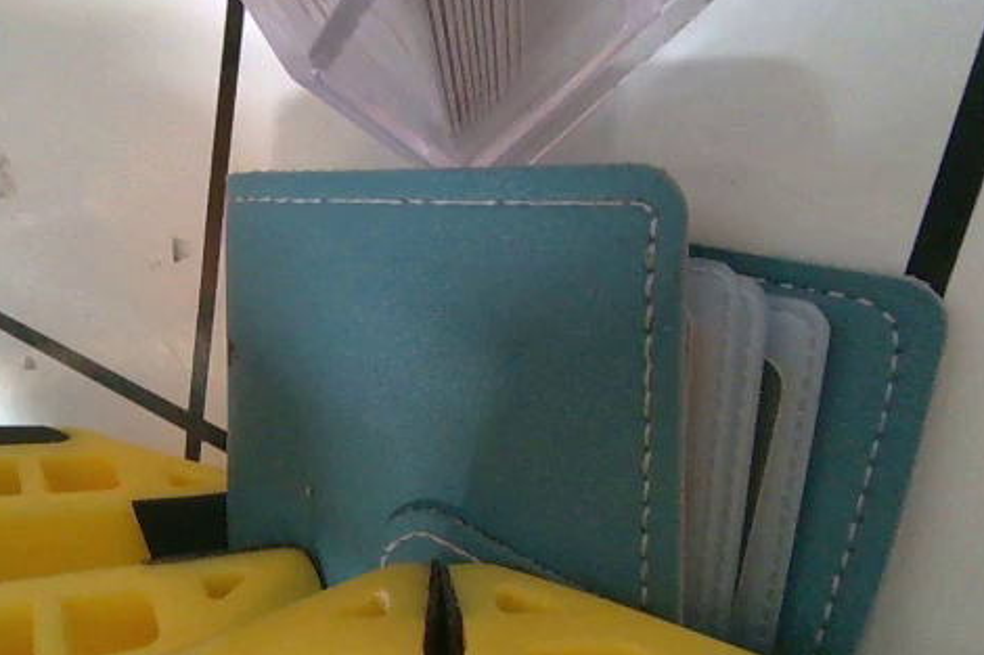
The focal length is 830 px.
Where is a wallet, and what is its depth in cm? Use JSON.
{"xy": [493, 367], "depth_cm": 9.0}
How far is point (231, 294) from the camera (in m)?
0.114
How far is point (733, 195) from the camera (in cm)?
9.0
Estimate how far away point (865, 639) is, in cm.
8.8
